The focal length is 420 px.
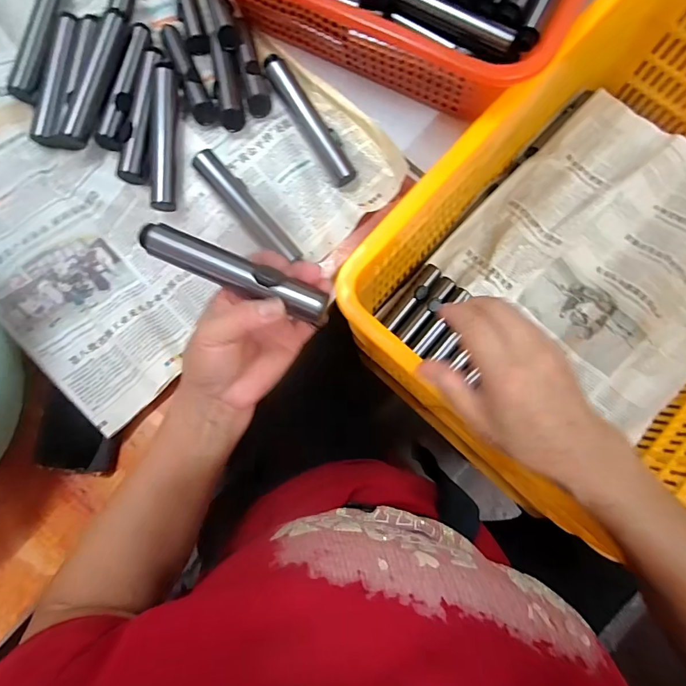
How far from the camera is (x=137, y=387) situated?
16.23 inches

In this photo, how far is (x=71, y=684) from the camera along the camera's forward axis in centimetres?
18.3

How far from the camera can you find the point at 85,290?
1.417 ft

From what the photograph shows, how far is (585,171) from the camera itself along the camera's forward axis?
0.64 m

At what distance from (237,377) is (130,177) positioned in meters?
0.26

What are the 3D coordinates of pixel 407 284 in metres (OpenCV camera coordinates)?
(0.096, -0.089, 0.622)

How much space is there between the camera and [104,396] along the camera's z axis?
1.340ft

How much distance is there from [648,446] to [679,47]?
1.774 ft

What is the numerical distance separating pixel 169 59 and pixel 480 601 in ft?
1.89

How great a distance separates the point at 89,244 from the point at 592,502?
498mm

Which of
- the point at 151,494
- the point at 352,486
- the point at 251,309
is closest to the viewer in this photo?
the point at 251,309

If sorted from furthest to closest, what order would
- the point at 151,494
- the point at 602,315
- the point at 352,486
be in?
the point at 602,315 → the point at 352,486 → the point at 151,494

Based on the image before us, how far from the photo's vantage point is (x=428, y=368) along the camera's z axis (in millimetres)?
283

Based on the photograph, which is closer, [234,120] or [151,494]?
[151,494]

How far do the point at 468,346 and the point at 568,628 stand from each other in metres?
0.16

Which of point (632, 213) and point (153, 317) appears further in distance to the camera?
point (632, 213)

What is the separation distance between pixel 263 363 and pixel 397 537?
151 mm

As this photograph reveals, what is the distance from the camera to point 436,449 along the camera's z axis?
0.44 m

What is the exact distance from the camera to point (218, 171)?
1.370ft

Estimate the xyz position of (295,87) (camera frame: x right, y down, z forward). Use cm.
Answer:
(-5.1, -27.0, 43.1)

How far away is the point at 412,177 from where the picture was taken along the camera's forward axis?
0.43 metres

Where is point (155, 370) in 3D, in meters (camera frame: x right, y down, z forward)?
(-0.182, 0.026, 0.410)

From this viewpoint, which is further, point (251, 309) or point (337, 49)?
point (337, 49)
